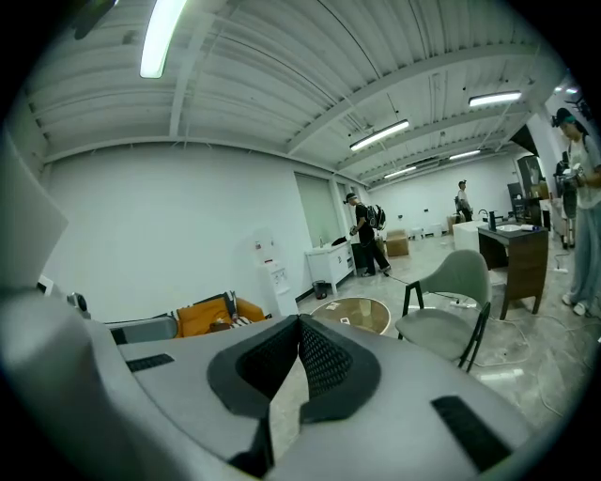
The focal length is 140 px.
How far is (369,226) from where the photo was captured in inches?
104.66

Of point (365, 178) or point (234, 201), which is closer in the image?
point (234, 201)

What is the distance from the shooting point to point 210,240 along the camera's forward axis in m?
1.592

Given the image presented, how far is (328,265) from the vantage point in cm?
239.9

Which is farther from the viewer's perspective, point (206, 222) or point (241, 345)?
point (206, 222)

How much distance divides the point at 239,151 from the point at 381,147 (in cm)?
323.7

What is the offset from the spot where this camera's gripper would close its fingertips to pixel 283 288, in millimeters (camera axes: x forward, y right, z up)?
(1761, -232, -527)

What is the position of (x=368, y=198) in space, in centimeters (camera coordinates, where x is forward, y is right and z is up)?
(560.2, 290.6, 203.1)

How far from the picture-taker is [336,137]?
2.492 m

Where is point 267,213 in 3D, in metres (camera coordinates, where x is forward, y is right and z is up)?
(2.211, -0.540, 0.516)

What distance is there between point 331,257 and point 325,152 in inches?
99.48

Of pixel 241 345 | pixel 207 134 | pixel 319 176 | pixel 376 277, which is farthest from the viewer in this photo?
pixel 319 176

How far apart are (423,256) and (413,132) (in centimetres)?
295.0

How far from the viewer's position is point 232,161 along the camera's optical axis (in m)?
1.875

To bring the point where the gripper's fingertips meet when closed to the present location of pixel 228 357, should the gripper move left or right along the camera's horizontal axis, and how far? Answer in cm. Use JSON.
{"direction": "left", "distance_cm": 2.7}

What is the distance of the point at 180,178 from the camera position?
1.362m

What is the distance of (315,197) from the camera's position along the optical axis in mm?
3405

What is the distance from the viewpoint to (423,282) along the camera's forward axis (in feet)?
2.511

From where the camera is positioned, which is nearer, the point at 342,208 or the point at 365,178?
the point at 342,208

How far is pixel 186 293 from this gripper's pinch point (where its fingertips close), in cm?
183.0

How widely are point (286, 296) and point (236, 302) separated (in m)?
0.671

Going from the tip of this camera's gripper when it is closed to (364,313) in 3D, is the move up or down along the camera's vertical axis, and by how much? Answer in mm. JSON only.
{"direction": "down", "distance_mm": 428}

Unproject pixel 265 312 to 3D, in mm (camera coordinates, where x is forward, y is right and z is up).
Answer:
(1961, -526, -982)

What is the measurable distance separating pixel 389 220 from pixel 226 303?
638.4 centimetres

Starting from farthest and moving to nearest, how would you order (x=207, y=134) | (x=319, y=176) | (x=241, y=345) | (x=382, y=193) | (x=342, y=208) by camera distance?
(x=382, y=193), (x=342, y=208), (x=319, y=176), (x=207, y=134), (x=241, y=345)

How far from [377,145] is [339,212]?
2098mm

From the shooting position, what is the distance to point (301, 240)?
266.9 centimetres
